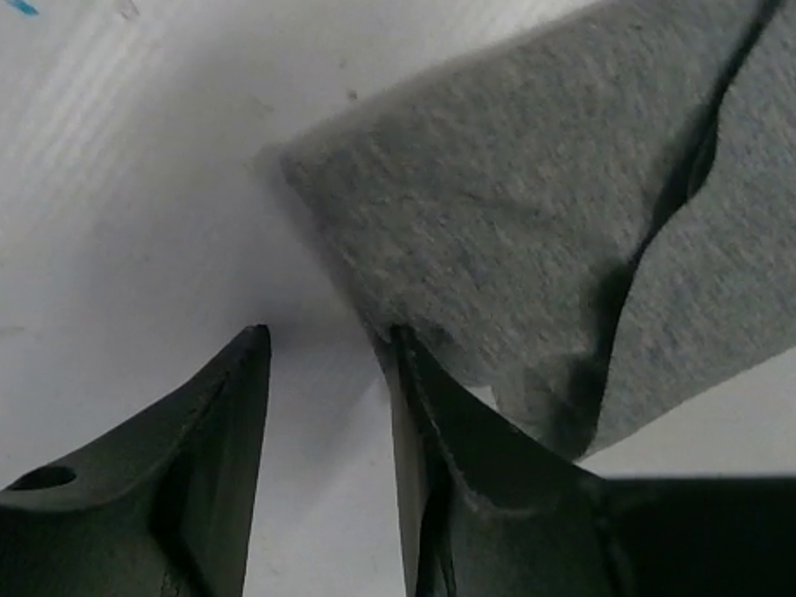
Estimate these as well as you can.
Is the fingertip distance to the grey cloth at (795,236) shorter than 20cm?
Yes.
